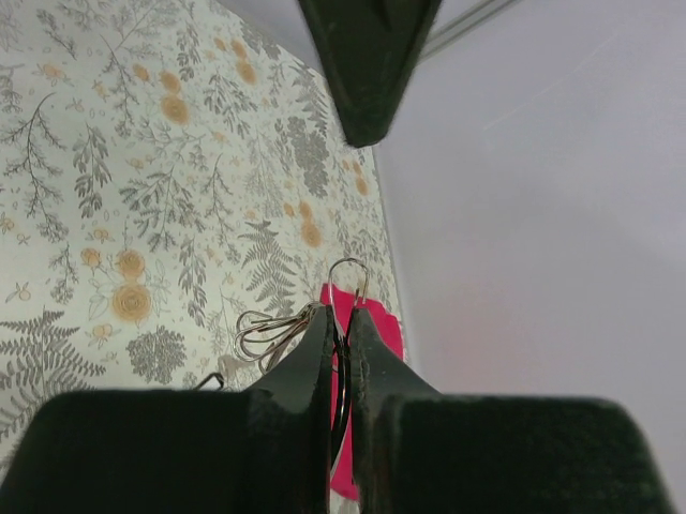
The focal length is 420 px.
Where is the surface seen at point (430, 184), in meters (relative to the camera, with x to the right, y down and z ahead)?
(0.171, -0.158, 0.861)

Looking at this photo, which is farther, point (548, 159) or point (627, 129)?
point (548, 159)

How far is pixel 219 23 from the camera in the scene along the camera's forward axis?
0.651m

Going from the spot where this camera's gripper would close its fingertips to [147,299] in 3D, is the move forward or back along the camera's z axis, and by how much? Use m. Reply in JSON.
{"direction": "forward", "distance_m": 0.285}

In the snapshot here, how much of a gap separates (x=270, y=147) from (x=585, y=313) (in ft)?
1.836

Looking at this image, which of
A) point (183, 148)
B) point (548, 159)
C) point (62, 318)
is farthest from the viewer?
point (548, 159)

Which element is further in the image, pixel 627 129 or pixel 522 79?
pixel 522 79

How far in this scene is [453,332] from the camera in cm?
78.5

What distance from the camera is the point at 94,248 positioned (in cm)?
40.9

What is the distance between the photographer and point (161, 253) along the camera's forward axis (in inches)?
18.22

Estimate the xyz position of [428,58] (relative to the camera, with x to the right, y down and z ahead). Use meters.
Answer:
(0.177, -0.443, 0.906)

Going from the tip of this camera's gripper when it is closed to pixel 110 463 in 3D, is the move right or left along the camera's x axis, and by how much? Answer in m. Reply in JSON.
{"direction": "left", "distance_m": 0.017}

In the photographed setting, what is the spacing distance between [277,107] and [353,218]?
237 millimetres

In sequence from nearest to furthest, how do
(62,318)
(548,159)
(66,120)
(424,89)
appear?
(62,318), (66,120), (548,159), (424,89)

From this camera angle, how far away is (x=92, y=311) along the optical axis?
391mm

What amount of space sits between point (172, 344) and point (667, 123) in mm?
746

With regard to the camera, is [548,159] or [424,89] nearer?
[548,159]

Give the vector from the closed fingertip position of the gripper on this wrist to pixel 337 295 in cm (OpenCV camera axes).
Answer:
(-1.4, 3.4, 51.1)

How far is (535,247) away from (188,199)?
556mm

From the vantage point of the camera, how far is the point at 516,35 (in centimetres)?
78.7

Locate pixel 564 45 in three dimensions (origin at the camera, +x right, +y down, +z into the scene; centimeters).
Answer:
(38.2, -38.1, 72.9)

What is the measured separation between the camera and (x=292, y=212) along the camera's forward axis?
2.155 ft

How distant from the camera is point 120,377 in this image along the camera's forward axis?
1.288ft

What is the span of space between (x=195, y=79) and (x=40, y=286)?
1.158ft

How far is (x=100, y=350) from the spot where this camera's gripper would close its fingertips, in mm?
335

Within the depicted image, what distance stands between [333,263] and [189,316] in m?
0.287

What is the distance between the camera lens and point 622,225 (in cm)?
63.7
